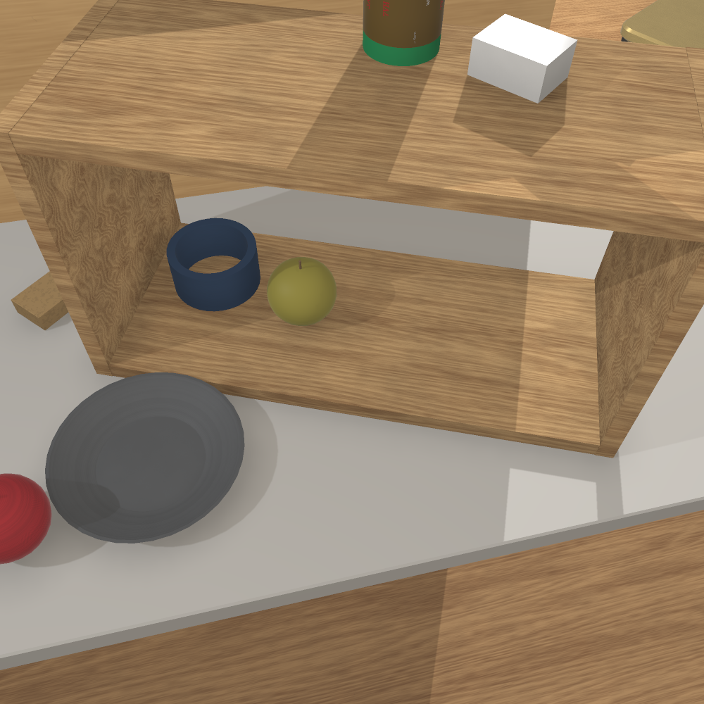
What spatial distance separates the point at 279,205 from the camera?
0.891 metres

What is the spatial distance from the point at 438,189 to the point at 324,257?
1.159ft

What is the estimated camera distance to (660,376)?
1.863 feet

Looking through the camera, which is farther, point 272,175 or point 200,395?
point 200,395

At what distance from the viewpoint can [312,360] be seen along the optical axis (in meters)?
0.717

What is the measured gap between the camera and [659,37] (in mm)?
1675

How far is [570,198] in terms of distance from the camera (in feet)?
1.512

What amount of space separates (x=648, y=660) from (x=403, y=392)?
2.890ft

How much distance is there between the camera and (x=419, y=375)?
2.318ft

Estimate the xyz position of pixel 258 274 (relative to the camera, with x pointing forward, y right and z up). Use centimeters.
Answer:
(77.0, -10.2, 8.4)

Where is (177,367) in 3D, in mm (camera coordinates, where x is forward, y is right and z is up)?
(710, -175, -16)

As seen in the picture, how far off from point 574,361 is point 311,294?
273 millimetres

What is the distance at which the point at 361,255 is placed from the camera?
81.2cm

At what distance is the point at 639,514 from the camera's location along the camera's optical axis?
2.089 feet

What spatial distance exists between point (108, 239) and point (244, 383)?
7.36 inches

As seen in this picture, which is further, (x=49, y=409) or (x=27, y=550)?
(x=49, y=409)

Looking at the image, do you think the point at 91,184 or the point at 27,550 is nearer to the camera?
the point at 27,550

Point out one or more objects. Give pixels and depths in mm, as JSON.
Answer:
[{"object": "block", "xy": [521, 58], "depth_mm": 513}]
